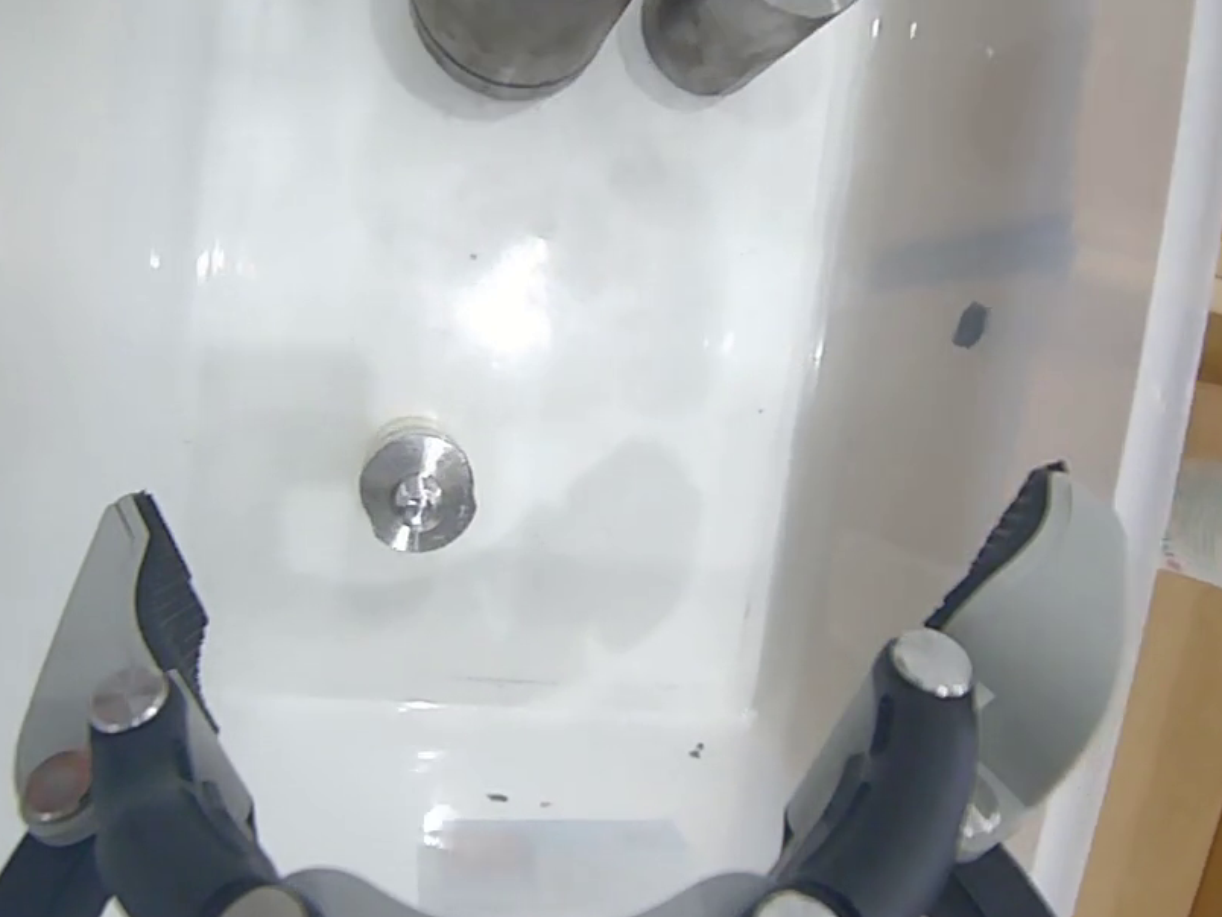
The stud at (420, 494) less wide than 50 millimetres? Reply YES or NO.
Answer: YES.
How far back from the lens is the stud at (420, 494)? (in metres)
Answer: 0.150 metres.
